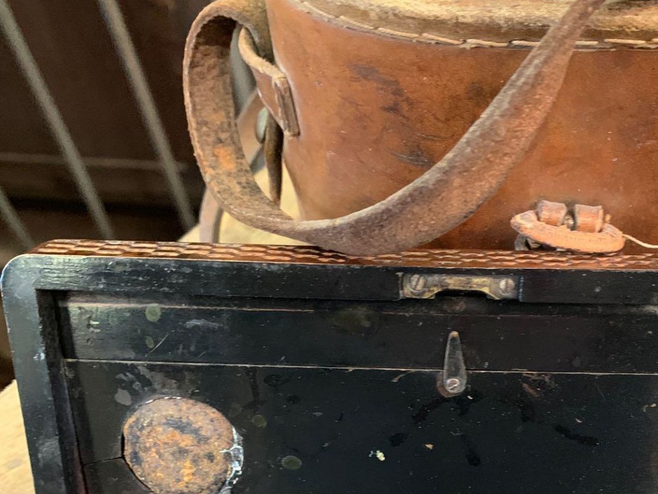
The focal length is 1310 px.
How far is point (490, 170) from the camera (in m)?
0.272
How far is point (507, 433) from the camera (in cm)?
31.4
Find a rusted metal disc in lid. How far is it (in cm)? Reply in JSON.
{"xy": [183, 450], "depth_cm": 31.8}
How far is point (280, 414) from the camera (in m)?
0.315
